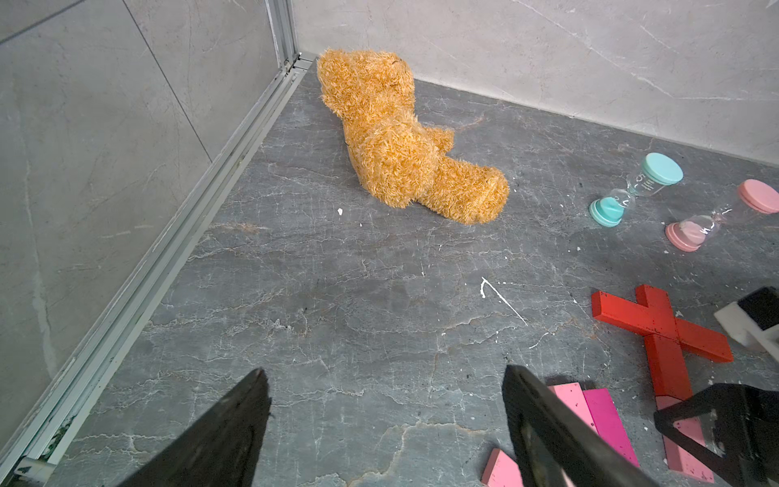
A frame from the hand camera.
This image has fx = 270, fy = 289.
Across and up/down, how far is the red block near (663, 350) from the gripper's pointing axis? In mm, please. 305 millimetres right, 155 millimetres down
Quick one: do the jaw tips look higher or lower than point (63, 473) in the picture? higher
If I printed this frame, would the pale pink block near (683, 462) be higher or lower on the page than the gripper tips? lower
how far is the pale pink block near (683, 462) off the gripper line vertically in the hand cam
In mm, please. 198 millimetres down
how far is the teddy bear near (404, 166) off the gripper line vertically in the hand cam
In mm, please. 35 millimetres up
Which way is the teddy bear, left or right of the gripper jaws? right
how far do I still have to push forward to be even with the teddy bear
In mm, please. 156 millimetres
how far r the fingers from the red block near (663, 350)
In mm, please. 373 millimetres
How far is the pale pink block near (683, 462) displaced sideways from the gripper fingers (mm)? 269 millimetres right
